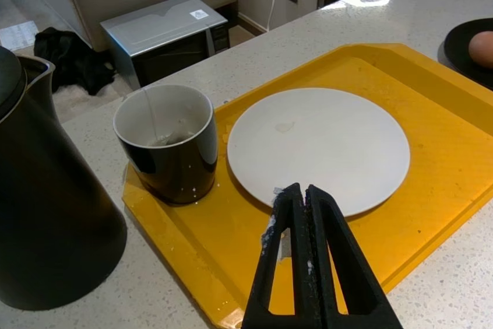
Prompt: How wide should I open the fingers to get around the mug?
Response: Around 3.3 inches across.

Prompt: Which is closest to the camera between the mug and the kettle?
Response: the kettle

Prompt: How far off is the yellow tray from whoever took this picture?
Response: Maybe 17.9 inches.

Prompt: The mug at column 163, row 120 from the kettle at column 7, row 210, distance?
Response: roughly 6.7 inches

